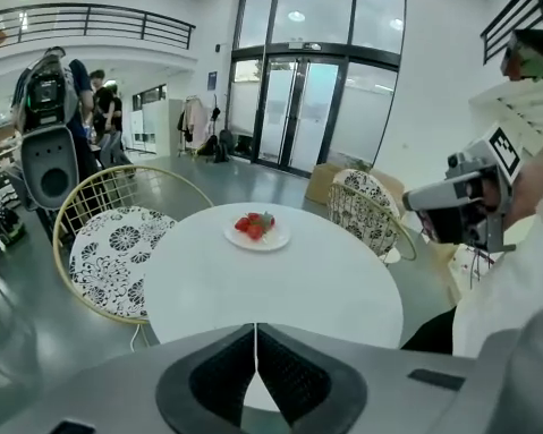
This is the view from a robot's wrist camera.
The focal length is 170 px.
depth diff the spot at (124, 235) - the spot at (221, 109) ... -126.7 in
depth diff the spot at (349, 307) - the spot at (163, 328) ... 3.4 in
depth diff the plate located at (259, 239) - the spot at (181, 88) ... -130.9 in
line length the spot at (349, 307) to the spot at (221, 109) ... 177.7 in
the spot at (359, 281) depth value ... 12.1 in
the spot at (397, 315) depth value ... 9.5 in
